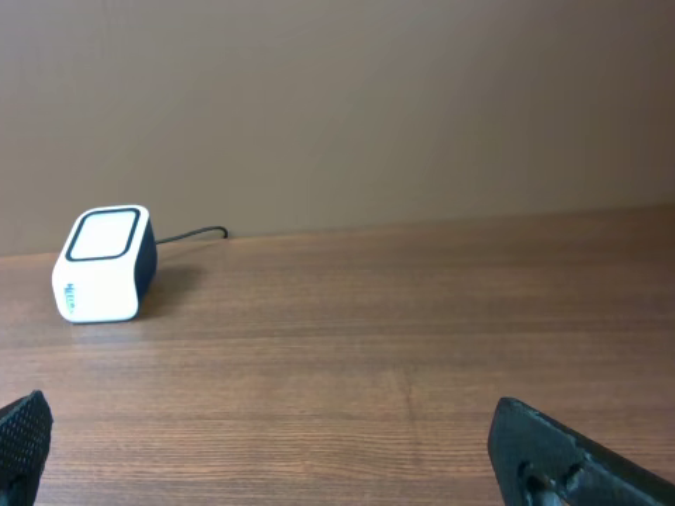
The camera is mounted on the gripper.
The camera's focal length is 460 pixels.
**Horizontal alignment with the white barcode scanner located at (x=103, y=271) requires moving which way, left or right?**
My answer: left.

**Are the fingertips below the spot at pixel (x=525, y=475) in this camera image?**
No.

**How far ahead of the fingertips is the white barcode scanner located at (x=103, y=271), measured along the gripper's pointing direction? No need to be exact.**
Around 34 centimetres forward.

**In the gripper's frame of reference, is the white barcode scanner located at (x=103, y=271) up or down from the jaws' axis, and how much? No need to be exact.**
The gripper should go 14 centimetres down.

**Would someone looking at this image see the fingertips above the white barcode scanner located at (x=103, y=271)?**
No.

